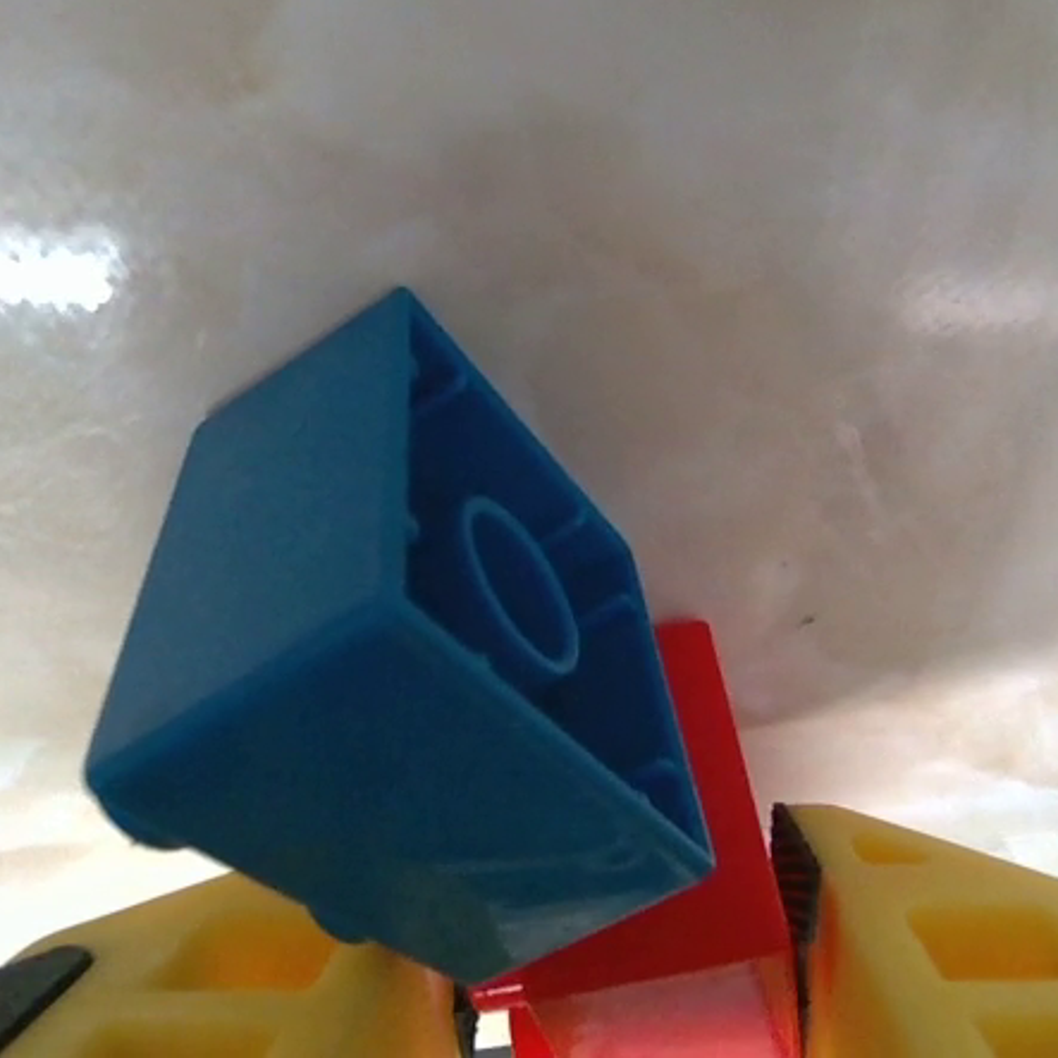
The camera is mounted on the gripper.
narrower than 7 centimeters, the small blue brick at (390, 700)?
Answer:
Yes.
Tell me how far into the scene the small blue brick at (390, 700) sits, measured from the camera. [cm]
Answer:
Approximately 4.3 centimeters.
